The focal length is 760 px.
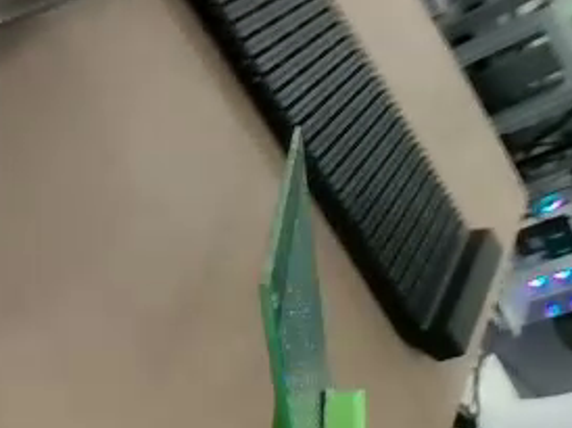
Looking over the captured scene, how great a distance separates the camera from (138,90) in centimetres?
49.5

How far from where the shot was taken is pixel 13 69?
42.0 centimetres

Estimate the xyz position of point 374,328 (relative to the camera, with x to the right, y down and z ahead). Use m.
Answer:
(0.073, 0.095, 0.618)

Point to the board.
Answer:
(297, 341)

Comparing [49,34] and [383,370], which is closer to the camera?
[49,34]

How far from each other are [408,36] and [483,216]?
0.732 ft

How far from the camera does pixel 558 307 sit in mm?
2904

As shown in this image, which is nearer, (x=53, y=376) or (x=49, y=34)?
(x=53, y=376)

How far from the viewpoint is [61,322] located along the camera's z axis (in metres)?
0.394

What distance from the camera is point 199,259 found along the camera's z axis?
0.490m

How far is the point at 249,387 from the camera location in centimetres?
49.0

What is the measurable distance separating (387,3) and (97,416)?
60.6 centimetres

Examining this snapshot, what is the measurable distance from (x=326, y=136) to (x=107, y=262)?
24.6 centimetres

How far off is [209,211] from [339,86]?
0.207 m

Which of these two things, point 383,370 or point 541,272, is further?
point 541,272

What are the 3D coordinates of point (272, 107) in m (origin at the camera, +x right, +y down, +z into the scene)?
(-0.011, -0.083, 0.585)

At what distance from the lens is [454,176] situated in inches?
32.08

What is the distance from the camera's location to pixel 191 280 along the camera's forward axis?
48.0cm
